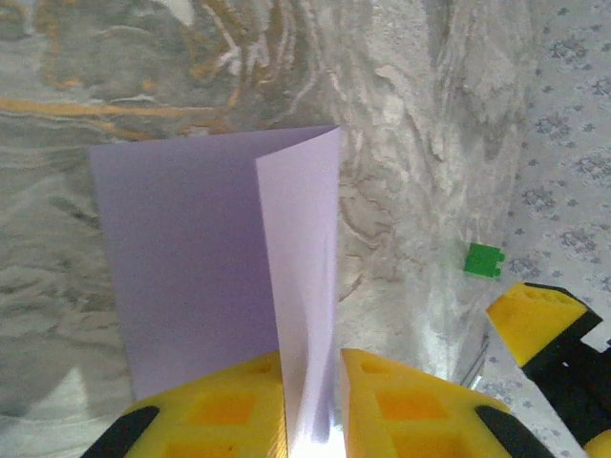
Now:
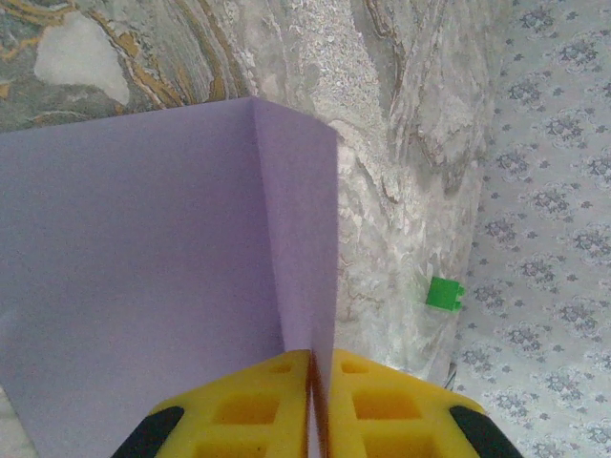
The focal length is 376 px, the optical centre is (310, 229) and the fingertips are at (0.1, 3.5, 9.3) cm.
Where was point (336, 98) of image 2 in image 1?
[388, 41]
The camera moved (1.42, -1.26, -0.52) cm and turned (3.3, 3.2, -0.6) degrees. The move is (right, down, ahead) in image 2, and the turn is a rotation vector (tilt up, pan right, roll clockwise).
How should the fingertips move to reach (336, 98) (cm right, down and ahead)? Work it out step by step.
In image 1: (388, 41)
Lens distortion: small
Without the rotation = (388, 41) rotated by (-3.3, -3.2, 0.6) degrees = (366, 70)
Shift in x = 366 − 336 = 30 px
Pixels from centre = 366 − 310 = 56 px
Depth = (focal length × move right − pixels from centre × move ahead) / shift = (376 × 1.42 − 56 × (-0.52)) / 30 = (533.92 − (-29.12)) / 30 = 563.04 / 30 = 18.8 cm
Right of the camera = (x − centre x) × depth / focal length = (336 − 310) × 18.8 / 376 = 1.3 cm
Down from the camera = (y − centre y) × depth / focal length = (98 − 229) × 18.8 / 376 = -6.6 cm
Offset = (right, down, depth) − fingertips = (1.3, -6.6, 18.8) − (0.1, 3.5, 9.3) = (1.2, -10.1, 9.5) cm
Would closing now pinch that exact spot? no
